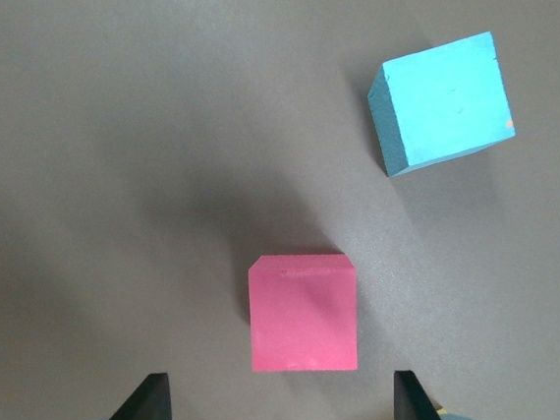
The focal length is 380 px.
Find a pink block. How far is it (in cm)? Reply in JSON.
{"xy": [302, 295], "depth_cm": 20.9}
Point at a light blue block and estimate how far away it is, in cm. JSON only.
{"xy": [437, 98], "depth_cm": 20.5}
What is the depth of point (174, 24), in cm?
25.8
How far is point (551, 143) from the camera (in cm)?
26.2
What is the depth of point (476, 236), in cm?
26.6
